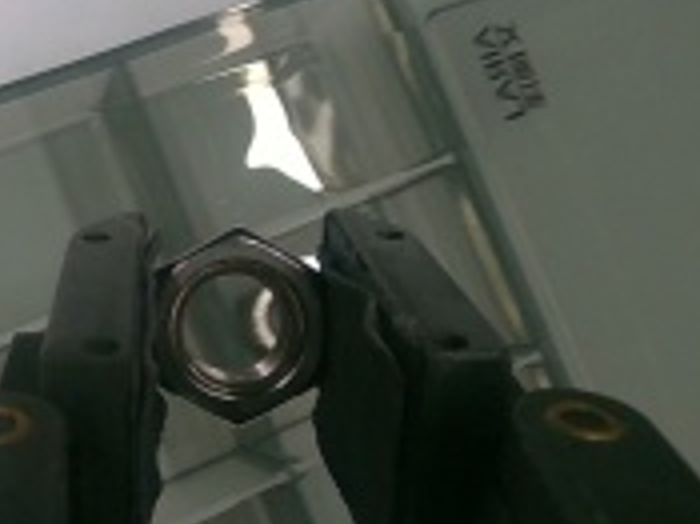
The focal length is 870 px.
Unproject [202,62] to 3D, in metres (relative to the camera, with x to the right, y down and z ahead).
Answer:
(-0.040, -0.053, 0.228)

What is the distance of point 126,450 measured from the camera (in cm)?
7.4

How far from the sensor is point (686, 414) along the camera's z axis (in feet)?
0.876

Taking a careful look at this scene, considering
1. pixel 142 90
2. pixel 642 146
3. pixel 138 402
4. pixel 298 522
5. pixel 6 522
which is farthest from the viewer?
pixel 642 146

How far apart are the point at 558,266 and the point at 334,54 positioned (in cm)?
8.4

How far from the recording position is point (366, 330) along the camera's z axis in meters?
0.090

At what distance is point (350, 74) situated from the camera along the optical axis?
9.65 inches

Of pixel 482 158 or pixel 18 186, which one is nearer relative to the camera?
pixel 18 186

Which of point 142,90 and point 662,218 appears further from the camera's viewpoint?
point 662,218

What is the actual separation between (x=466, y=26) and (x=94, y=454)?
0.630ft

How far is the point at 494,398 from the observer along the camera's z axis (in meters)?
0.080

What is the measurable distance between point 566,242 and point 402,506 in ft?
0.602

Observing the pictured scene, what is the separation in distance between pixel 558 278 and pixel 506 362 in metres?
0.179

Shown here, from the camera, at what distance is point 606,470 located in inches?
2.79

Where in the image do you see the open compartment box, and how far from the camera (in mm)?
(598, 150), 262 mm

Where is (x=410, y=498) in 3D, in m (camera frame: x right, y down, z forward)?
(0.005, 0.021, 0.081)

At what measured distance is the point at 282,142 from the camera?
23.6 centimetres

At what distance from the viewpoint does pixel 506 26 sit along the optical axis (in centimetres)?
24.7
